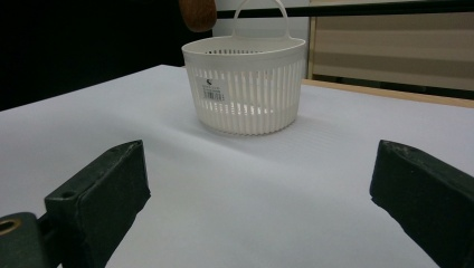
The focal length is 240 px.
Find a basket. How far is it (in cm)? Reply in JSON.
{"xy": [246, 89], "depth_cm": 27.3}
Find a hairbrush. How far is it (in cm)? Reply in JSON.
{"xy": [197, 15], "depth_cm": 19.9}
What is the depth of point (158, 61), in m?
1.216
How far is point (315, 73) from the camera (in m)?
1.499
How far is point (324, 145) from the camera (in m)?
0.275
